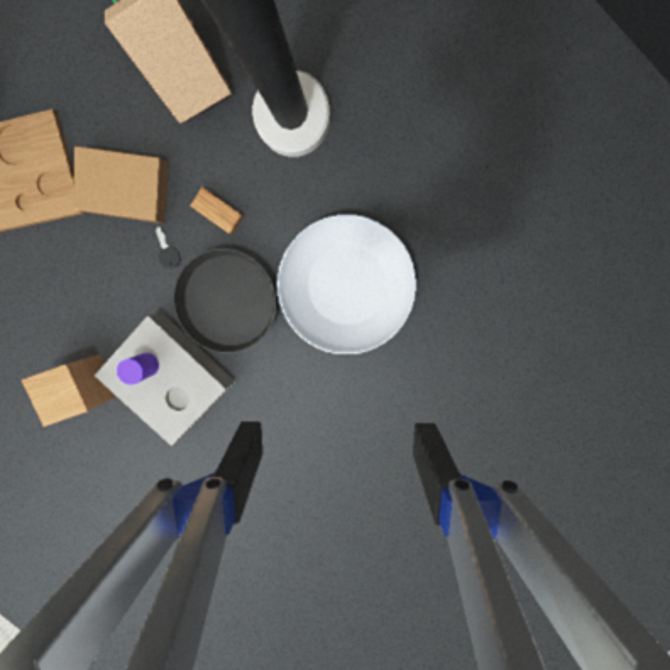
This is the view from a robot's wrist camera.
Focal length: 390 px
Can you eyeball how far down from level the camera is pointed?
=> about 80°
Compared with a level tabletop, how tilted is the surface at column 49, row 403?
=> about 0°
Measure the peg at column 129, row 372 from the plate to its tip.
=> about 1.5 inches
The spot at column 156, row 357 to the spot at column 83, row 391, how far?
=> about 3.9 inches
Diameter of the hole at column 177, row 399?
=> about 1.3 inches
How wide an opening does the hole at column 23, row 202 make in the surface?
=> about 0.8 inches
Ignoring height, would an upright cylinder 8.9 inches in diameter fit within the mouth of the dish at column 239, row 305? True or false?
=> false
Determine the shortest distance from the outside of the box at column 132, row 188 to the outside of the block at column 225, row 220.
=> about 1.5 inches
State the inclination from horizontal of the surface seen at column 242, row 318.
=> about 0°
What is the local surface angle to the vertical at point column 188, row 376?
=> about 90°
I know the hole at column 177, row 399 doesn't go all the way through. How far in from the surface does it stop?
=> about 0.4 inches
